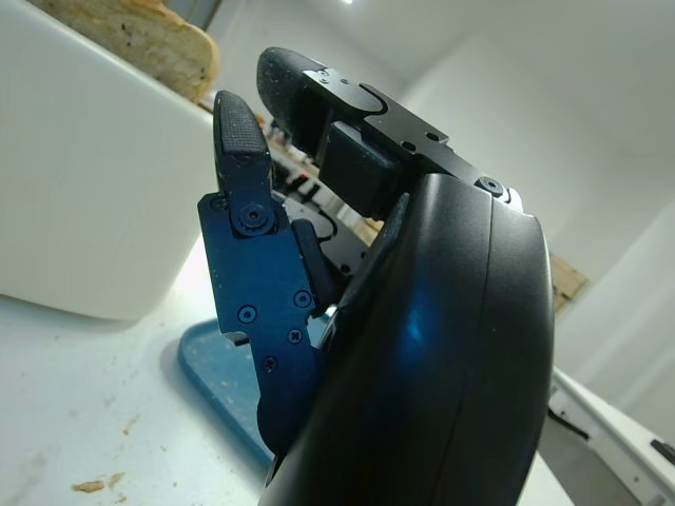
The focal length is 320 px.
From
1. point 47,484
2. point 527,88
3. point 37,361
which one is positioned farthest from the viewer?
point 527,88

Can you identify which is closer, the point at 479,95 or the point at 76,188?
the point at 76,188

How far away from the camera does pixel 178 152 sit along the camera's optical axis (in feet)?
0.637

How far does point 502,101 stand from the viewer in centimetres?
319.8

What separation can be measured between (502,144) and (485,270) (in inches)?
151.64

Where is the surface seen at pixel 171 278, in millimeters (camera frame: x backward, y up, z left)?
(-242, -23, 120)

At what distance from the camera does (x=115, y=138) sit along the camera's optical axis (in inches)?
7.01

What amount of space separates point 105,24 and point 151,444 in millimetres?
245

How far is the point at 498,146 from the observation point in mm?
3305

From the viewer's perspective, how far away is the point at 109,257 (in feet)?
0.681

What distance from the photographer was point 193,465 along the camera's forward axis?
0.186m

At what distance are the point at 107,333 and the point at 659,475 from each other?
148.4 centimetres

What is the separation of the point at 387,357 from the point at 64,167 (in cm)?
20.8

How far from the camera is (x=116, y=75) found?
16.5cm

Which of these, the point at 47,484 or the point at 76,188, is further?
the point at 76,188

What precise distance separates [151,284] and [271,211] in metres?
0.192

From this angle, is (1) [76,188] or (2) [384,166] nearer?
(2) [384,166]

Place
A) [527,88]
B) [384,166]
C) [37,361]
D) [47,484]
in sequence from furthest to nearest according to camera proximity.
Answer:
[527,88], [37,361], [47,484], [384,166]

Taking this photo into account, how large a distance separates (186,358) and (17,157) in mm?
159

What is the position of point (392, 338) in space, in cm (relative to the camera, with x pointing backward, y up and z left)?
(-5.4, -1.5, -1.1)

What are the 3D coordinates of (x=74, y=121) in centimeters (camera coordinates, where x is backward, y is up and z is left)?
(-16.7, 6.8, 13.5)

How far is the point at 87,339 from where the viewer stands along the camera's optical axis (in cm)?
21.2

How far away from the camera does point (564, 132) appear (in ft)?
10.404
